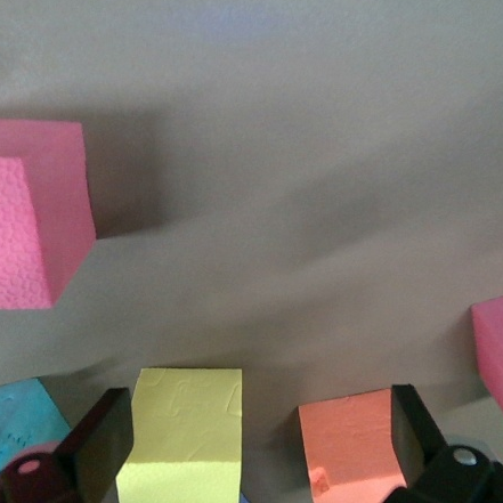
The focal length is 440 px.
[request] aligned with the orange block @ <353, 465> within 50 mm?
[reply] no
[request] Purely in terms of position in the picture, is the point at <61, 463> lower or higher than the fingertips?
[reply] lower
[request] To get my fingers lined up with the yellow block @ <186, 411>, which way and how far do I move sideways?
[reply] left by 45 mm
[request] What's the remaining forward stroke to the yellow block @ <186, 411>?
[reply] about 69 mm
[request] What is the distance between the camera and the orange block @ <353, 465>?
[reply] about 240 mm
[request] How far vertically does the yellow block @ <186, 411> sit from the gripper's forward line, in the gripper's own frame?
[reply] down by 46 mm
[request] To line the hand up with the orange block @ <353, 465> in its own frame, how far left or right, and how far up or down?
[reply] right by 45 mm; down by 77 mm
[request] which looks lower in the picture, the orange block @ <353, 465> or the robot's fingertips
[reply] the orange block @ <353, 465>
